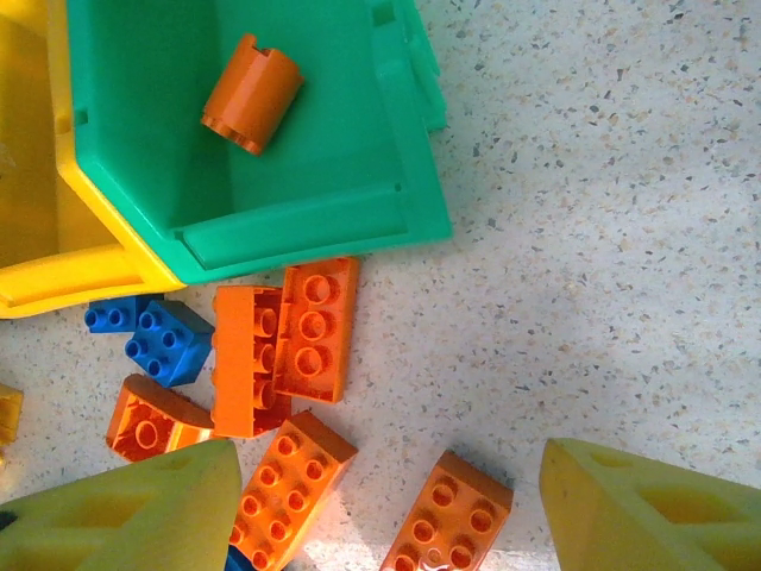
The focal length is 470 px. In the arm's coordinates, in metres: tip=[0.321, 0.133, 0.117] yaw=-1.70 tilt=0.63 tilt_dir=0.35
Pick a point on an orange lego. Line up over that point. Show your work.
Orange lego: at (302, 466)
Where the gripper would land: (470, 394)
Error right in the picture ~ -0.068 m
Error up in the picture ~ -0.030 m
Picture right, in the arm's axes = (cos(yaw), sin(yaw)) = (cos(-1.70), sin(-1.70)) = (-0.129, -0.992)
Picture up, in the arm's axes = (-sin(yaw), cos(yaw)) = (0.992, -0.129)
Move = error right * picture right + error up * picture up = -0.068 * (-0.129, -0.992) + (-0.030) * (0.992, -0.129) = (-0.021, 0.071) m
Target = tip + move = (0.321, 0.133) + (-0.021, 0.071) = (0.300, 0.204) m
Distance to move = sqrt((-0.021)**2 + 0.071**2) = 0.074 m
Lined up already (within 0.02 m)? 0.074 >= 0.02, so no
